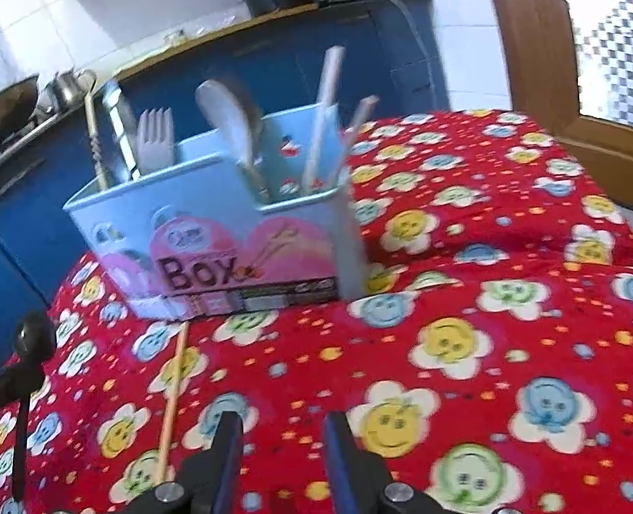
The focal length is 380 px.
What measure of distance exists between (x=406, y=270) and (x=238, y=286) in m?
0.116

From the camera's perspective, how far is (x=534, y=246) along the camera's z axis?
234mm

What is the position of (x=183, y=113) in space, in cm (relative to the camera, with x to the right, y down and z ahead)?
(-29.3, -34.2, 78.6)

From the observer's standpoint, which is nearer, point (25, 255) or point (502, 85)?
point (25, 255)

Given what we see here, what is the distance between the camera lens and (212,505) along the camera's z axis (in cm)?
6.5

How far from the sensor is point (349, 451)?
93 millimetres

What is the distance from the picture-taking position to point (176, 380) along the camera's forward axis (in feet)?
0.673

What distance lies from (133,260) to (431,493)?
217 millimetres

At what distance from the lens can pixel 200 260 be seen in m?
0.221

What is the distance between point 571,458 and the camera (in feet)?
0.355

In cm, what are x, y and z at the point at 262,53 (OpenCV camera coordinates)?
(-12.4, -53.9, 87.1)

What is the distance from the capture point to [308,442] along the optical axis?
6.04 inches

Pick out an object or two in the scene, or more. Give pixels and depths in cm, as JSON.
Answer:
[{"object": "box", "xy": [217, 239], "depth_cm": 21.3}]

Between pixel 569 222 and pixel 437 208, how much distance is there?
0.337 feet

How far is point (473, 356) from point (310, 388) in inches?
3.26

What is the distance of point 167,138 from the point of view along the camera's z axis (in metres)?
0.242

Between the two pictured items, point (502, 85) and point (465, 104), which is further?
point (465, 104)

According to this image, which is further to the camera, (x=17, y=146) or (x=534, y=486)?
(x=17, y=146)
